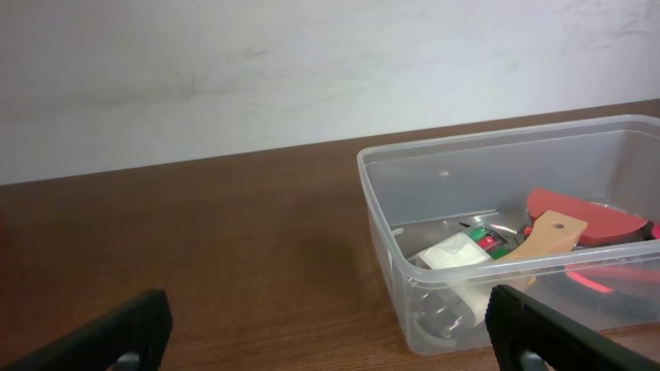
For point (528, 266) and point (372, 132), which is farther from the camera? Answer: Point (372, 132) is deeper.
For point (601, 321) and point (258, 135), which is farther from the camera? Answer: Point (258, 135) is deeper.
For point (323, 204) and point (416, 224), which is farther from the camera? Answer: Point (323, 204) is deeper.
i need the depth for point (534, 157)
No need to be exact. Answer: Roughly 14 inches from the viewpoint.
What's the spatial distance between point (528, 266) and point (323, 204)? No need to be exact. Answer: Around 11 inches.
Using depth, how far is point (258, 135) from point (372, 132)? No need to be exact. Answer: roughly 8 inches
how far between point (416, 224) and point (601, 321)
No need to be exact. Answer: roughly 7 inches
